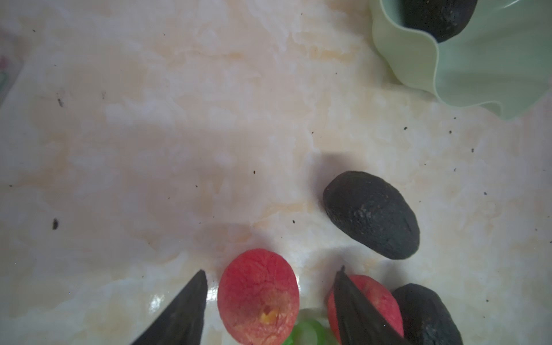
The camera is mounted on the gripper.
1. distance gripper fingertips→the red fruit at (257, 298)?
3.2 cm.
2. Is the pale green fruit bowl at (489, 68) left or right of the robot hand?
Right.
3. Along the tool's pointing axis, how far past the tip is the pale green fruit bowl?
17.2 cm.
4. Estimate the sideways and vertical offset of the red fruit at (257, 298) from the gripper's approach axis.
0.6 cm left; 2.9 cm down.
